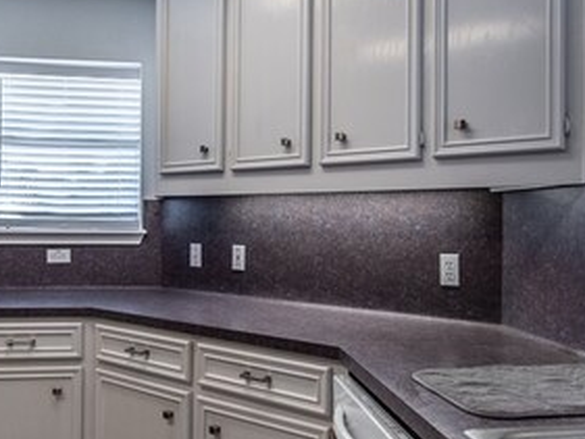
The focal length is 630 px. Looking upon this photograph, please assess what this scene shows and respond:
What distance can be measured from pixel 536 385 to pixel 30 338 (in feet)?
6.07

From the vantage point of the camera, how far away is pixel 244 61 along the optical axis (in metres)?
2.37

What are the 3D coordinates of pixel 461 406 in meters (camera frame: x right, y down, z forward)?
(0.31, 0.35, 1.18)

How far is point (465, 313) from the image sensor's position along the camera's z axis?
214 centimetres

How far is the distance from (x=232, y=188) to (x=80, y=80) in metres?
1.16

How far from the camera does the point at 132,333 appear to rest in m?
2.26

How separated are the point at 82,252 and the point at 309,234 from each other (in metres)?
1.19

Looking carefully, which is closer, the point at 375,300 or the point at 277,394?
the point at 277,394

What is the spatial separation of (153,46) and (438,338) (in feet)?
6.69

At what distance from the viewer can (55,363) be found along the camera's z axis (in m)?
2.40

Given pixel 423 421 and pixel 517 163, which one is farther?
pixel 517 163

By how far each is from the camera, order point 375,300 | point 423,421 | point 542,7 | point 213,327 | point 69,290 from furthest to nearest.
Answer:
1. point 69,290
2. point 375,300
3. point 213,327
4. point 542,7
5. point 423,421

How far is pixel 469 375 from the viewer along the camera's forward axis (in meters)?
1.41

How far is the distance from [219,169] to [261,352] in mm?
842

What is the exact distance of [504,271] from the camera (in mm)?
2080

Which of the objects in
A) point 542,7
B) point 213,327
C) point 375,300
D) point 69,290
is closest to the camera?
point 542,7

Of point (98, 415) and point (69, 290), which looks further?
point (69, 290)

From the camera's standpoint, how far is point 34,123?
3.00m

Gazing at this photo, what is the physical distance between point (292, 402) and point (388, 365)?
42 cm

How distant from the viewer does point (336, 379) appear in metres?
1.72

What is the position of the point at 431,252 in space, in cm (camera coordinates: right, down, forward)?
(49, 12, 222)

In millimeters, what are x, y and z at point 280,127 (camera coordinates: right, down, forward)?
(-48, -330, 2256)

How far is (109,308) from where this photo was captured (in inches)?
92.1
